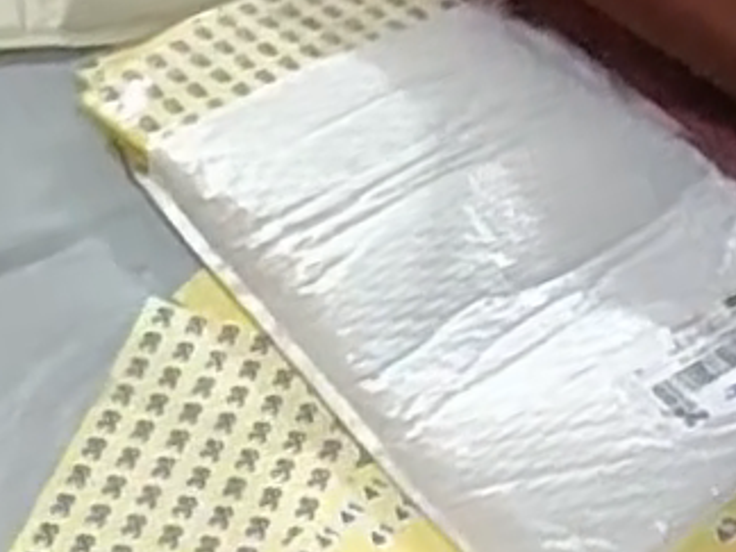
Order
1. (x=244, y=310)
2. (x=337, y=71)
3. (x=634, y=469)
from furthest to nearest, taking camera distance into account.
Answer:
(x=337, y=71) > (x=244, y=310) > (x=634, y=469)

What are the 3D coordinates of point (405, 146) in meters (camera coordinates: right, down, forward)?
(0.015, -0.054, 0.608)

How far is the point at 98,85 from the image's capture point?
2.116 ft

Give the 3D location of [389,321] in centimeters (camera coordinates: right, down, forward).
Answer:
(0.8, 1.8, 55.7)

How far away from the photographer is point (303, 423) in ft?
1.792

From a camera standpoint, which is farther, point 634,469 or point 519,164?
point 519,164

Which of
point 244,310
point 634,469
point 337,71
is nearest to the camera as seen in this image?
point 634,469

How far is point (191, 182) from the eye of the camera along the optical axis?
60.6 centimetres

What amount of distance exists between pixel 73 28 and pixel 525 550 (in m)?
0.350

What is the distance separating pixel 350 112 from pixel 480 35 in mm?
86

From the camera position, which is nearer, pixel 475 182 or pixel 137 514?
pixel 137 514

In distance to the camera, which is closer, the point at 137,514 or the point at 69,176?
the point at 137,514

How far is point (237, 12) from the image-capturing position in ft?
2.228

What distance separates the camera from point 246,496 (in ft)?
1.711

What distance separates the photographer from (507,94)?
638 millimetres

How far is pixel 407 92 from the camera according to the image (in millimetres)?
634

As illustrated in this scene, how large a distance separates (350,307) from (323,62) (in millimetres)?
144

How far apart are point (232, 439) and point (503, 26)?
25.0cm

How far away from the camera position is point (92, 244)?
0.607 m

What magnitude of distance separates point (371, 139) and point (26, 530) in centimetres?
22.0

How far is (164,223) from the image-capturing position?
612mm

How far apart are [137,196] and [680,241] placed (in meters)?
0.227

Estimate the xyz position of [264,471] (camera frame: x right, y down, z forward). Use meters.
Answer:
(-0.038, 0.072, 0.530)
